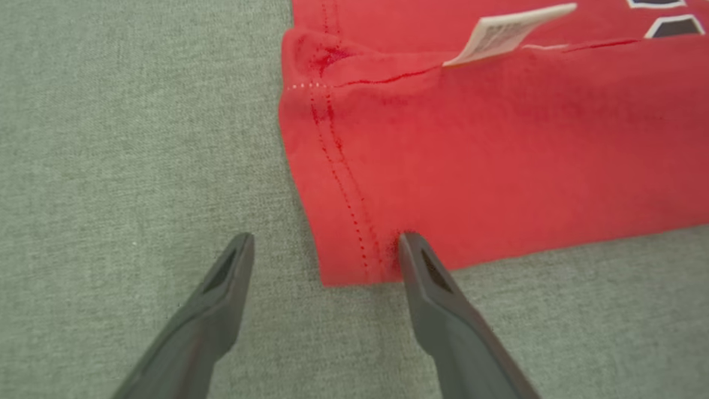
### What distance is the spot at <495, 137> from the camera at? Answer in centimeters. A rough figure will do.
It's roughly 13 cm from the lens.

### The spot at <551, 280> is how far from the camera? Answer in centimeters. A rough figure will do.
About 12 cm.

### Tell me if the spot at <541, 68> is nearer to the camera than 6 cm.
No

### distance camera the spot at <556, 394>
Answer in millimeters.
About 110 mm from the camera.

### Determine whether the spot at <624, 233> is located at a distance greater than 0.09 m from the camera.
Yes

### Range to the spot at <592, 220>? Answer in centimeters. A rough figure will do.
I'd estimate 12 cm.

